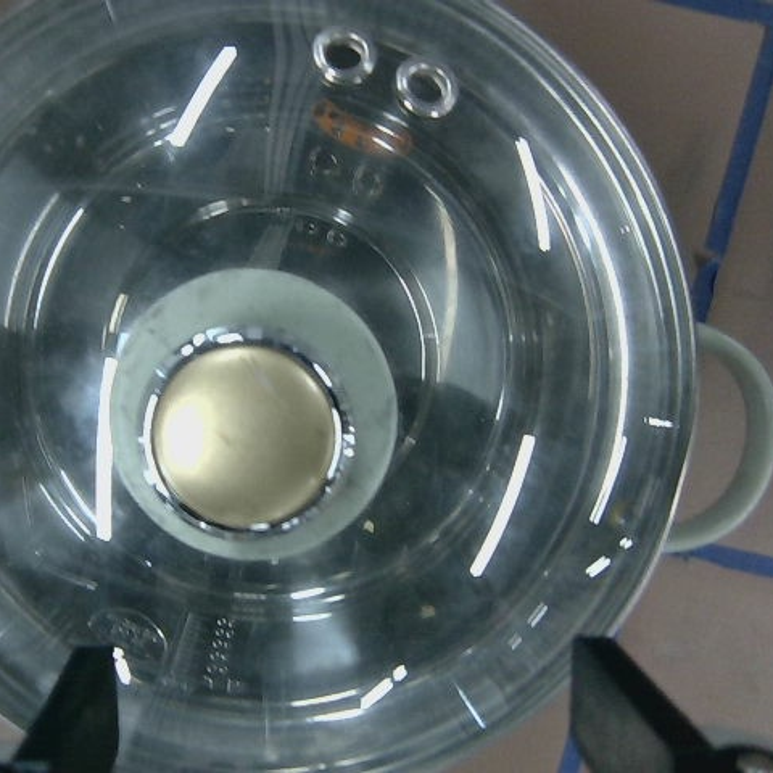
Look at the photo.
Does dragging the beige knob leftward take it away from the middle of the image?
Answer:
Yes
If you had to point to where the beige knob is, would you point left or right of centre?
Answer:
Left
